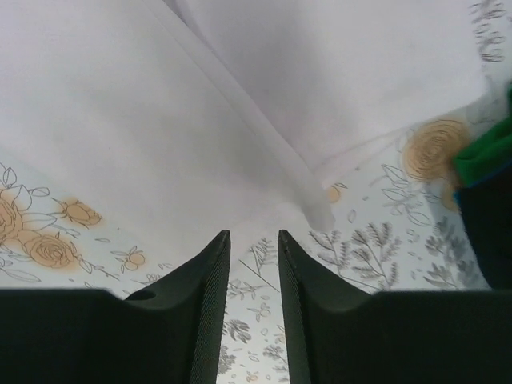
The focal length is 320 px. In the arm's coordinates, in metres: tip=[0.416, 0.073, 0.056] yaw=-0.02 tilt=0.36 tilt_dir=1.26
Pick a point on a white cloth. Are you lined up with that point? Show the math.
White cloth: at (342, 74)
Spot straight below the gripper: (246, 192)
Error right in the image ≈ 0.048 m
Error up in the image ≈ 0.065 m
Image right, in the arm's axes = (cos(yaw), sin(yaw)) = (cos(-0.02), sin(-0.02)) = (1.000, -0.020)
Image up, in the arm's axes = (-sin(yaw), cos(yaw)) = (0.020, 1.000)
Move = error right × image right + error up × image up = 0.048 × (1.000, -0.020) + 0.065 × (0.020, 1.000) = (0.049, 0.064) m
Target = tip + move = (0.416, 0.073) + (0.049, 0.064) = (0.465, 0.137) m
Length of the move = √(0.049² + 0.064²) = 0.081 m
Lined up (within 0.02 m)? 0.081 ≥ 0.02, so no
